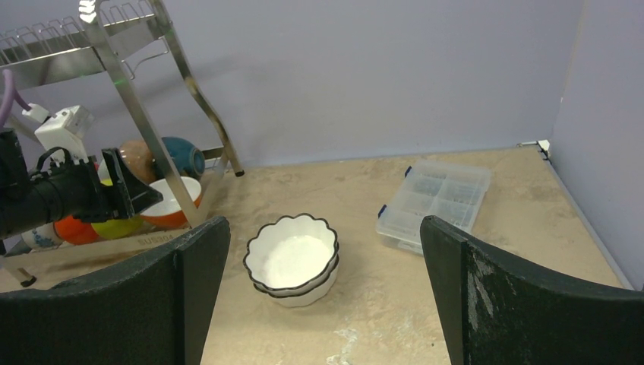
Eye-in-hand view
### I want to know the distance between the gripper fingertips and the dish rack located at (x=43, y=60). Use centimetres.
43.9 cm

